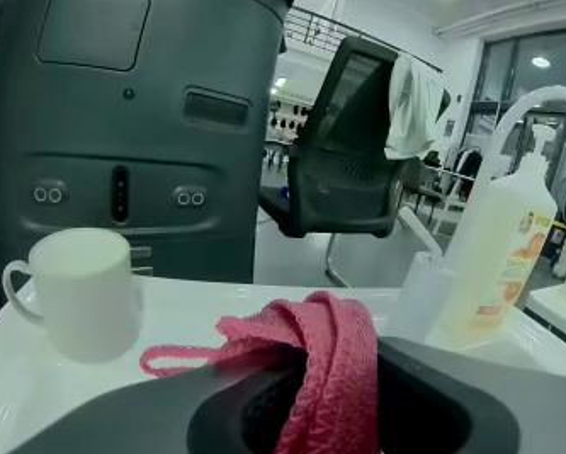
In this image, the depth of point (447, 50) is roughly 496.4cm.
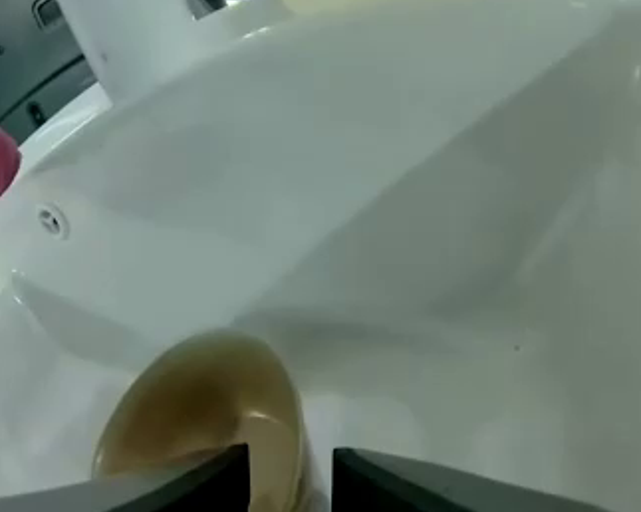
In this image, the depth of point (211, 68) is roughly 9.1cm.
